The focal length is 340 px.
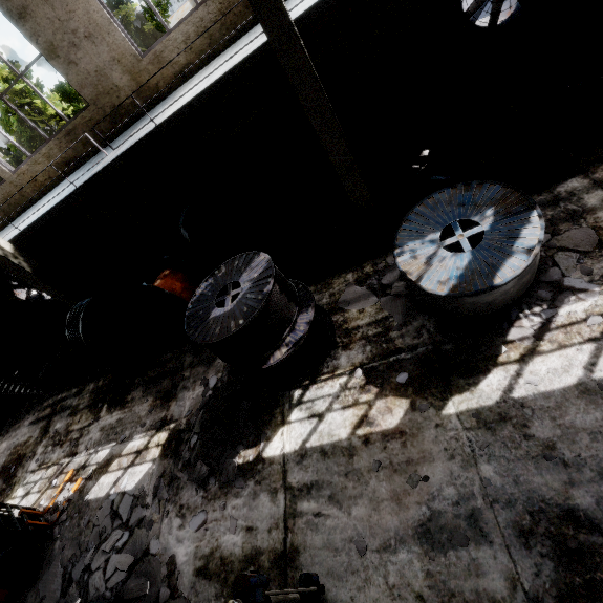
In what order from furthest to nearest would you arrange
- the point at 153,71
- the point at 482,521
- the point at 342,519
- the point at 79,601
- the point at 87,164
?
the point at 87,164, the point at 153,71, the point at 79,601, the point at 342,519, the point at 482,521

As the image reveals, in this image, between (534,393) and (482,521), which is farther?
(534,393)

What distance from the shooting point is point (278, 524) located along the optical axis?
5.08 m

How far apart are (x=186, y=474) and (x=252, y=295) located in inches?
153

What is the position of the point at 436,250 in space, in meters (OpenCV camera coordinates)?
(2.13, -0.80, 5.34)

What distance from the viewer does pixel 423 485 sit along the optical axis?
4448mm

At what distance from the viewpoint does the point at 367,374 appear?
5.83 metres

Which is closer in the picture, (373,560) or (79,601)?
(373,560)

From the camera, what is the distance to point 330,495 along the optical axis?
495 cm

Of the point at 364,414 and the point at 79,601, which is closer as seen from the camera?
the point at 364,414

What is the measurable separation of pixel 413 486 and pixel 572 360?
2.67m

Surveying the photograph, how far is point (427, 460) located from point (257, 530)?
288cm

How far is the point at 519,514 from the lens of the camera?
3811 mm

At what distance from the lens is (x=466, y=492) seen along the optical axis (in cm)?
417

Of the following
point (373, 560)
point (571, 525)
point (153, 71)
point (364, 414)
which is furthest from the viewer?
point (153, 71)

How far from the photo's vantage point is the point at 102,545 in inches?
247

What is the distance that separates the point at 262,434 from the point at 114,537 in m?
3.55

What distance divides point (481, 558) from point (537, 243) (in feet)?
13.0

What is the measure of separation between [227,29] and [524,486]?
10.5 m

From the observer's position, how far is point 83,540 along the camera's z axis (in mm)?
6893

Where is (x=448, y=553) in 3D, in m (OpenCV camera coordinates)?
(1.74, 2.98, 3.91)

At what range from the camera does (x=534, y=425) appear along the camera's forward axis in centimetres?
423

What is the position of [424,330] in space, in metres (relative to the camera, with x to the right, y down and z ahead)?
(2.11, 0.51, 5.78)
